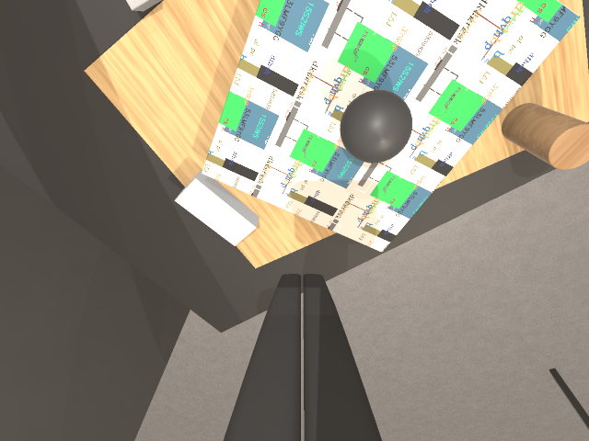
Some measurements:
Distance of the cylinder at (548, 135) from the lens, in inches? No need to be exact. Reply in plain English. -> The distance from the camera to the cylinder at (548, 135) is 9 in.
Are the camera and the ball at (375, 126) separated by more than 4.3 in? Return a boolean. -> True
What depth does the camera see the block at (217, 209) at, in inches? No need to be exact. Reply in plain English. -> The block at (217, 209) has a depth from the camera of 13 in.
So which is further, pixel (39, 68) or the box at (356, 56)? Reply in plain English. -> Between pixel (39, 68) and the box at (356, 56), the greater distance from the camera belongs to pixel (39, 68).
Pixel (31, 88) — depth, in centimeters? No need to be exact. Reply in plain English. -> The distance from the camera to pixel (31, 88) is 30 cm.
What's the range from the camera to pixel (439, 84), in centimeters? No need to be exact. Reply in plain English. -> Seen from the camera, pixel (439, 84) lies at a depth of 25 cm.
